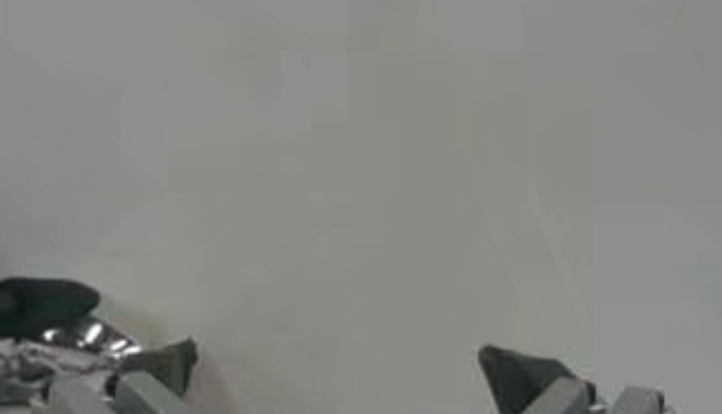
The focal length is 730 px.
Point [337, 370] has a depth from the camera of 28.3 inches.
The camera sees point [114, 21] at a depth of 27.8 inches.
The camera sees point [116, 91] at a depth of 28.1 inches.
